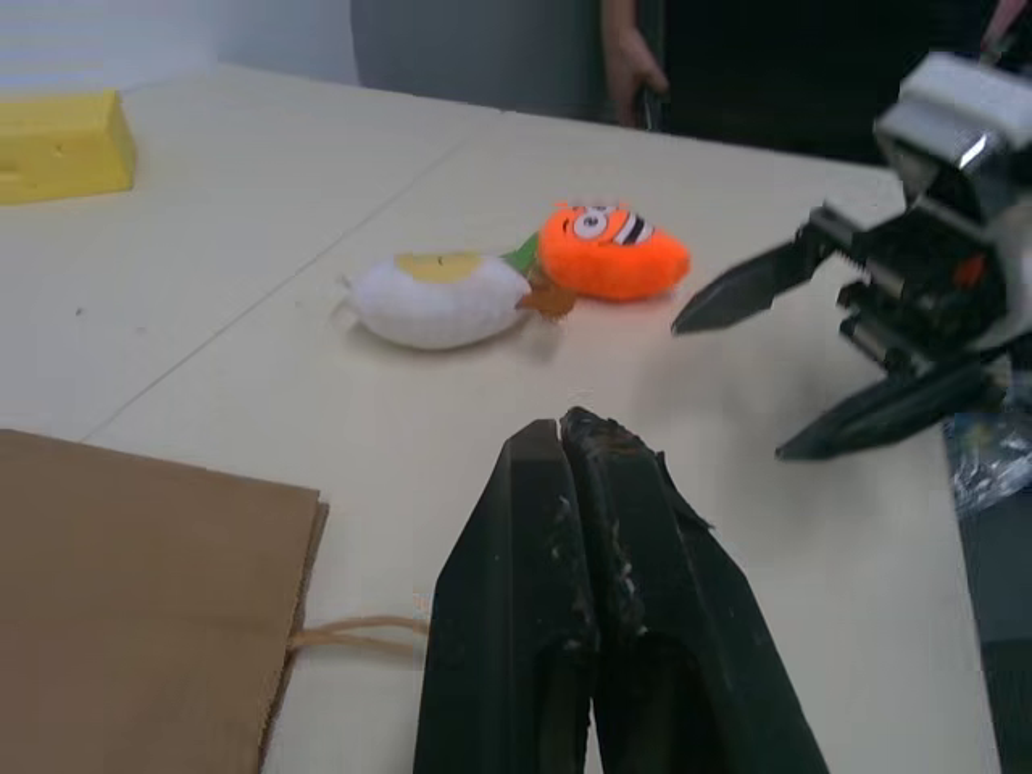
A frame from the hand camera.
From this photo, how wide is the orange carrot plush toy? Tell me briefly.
roughly 5.5 centimetres

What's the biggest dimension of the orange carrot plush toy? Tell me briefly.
I make the orange carrot plush toy about 8.9 centimetres.

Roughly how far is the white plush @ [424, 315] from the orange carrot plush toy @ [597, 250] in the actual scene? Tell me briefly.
roughly 11.4 centimetres

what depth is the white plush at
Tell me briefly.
Approximately 32.7 centimetres.

